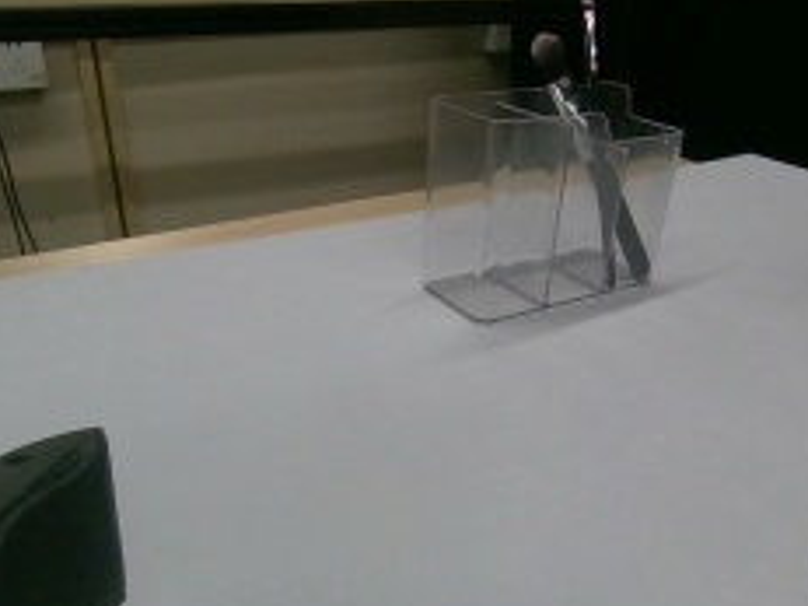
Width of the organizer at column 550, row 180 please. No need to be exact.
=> 0.13 metres
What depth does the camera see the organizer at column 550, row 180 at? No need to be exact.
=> 0.36 metres
